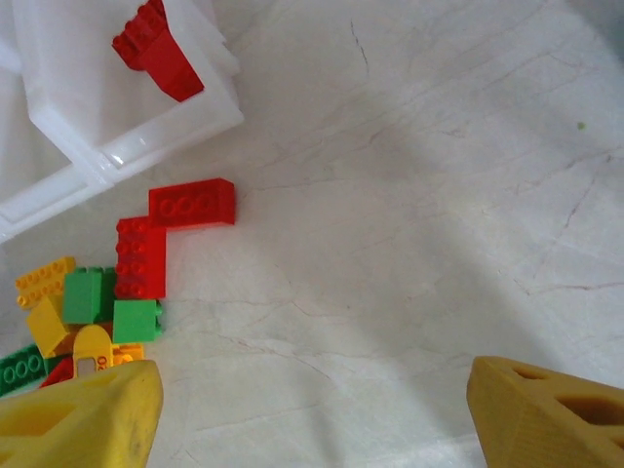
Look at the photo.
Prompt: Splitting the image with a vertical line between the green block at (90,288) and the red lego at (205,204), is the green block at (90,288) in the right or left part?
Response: Left

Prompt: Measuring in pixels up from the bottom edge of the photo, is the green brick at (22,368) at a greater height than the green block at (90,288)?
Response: No

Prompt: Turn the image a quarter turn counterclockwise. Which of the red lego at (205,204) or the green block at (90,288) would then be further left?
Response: The red lego

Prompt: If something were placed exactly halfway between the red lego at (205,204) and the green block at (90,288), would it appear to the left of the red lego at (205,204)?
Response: Yes

